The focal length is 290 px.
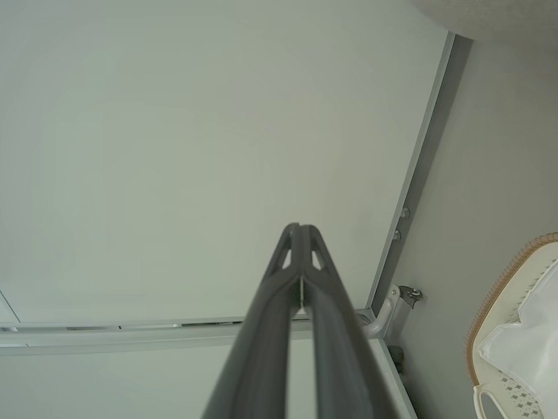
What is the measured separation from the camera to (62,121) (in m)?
0.615

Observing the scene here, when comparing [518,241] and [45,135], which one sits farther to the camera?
[45,135]

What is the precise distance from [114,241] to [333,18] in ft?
2.479

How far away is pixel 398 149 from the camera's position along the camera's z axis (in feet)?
2.314

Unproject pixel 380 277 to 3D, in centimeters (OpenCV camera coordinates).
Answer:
(36.7, 24.7, 101.7)

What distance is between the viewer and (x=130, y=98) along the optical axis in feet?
2.001

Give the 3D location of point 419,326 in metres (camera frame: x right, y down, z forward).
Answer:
(0.411, 0.343, 0.814)

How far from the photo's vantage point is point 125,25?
21.55 inches

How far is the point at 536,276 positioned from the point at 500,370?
0.168 metres

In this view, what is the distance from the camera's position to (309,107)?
644 mm

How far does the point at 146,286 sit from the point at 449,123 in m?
0.959

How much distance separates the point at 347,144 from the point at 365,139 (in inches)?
1.79

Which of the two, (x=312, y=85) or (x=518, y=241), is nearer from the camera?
(x=518, y=241)

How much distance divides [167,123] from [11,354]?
769mm

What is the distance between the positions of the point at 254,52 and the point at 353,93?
9.09 inches

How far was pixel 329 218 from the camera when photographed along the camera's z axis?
801 millimetres

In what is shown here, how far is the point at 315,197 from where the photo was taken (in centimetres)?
76.4

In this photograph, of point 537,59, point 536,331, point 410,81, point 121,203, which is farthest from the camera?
point 121,203

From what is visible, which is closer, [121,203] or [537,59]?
[537,59]

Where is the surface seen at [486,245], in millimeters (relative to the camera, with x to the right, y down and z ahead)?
(435, 76, 573)

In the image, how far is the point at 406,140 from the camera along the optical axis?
2.279ft

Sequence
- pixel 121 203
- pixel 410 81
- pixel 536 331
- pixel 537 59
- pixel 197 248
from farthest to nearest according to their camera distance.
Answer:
1. pixel 197 248
2. pixel 121 203
3. pixel 410 81
4. pixel 537 59
5. pixel 536 331

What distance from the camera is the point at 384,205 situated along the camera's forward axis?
789 millimetres
